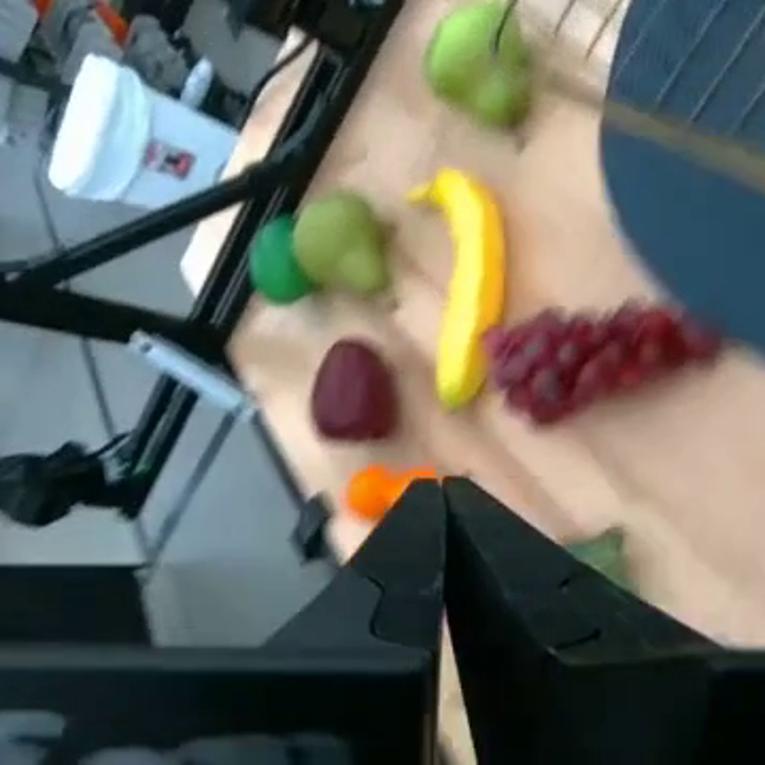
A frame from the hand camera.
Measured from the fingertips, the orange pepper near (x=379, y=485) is 40.4 centimeters away.
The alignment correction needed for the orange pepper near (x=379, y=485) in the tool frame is 0.5 centimeters left and 19.1 centimeters down.
